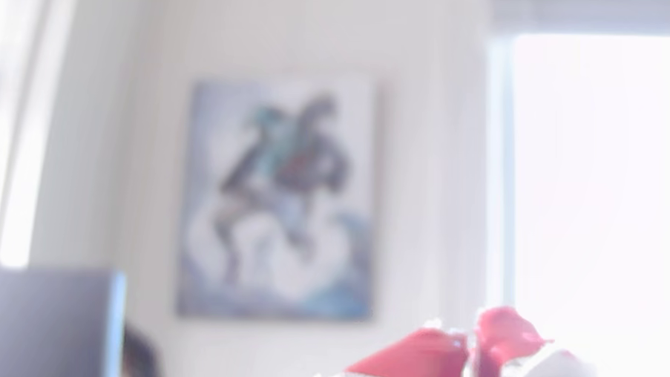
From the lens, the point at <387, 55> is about 2.49 meters away.
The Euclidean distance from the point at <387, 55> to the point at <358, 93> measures 0.14 meters.
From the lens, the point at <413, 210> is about 2.32 meters away.
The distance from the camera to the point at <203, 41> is 2.60 meters.
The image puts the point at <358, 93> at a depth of 2.46 meters.
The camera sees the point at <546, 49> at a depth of 2.47 meters.
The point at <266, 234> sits 2.37 meters from the camera.
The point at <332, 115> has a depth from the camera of 2.45 meters.
